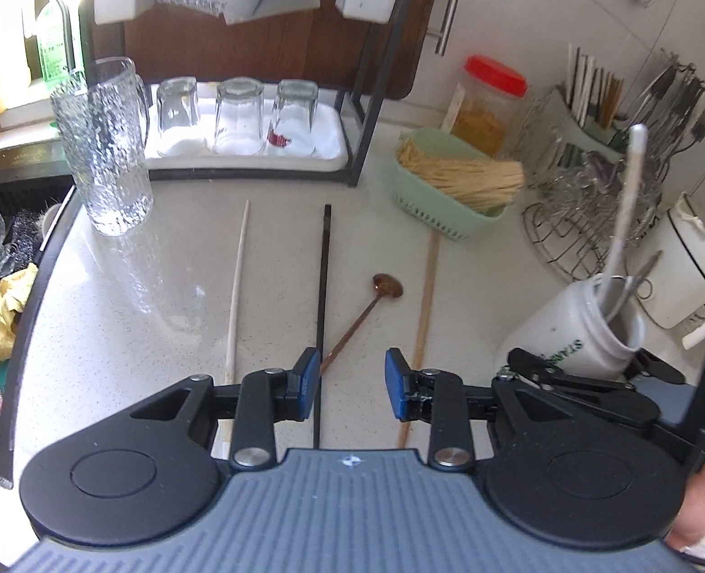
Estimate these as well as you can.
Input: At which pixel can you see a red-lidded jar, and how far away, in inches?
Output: (490, 106), 15.4 inches
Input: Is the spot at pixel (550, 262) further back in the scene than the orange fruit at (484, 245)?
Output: I don't see an orange fruit.
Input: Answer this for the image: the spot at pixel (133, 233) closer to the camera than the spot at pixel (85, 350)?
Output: No
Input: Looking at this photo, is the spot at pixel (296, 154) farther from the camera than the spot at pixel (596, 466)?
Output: Yes
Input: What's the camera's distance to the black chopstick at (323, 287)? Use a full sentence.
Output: The photo places the black chopstick at (323, 287) at a depth of 12.3 inches.
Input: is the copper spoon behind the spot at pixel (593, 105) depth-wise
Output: No
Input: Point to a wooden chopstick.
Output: (426, 310)
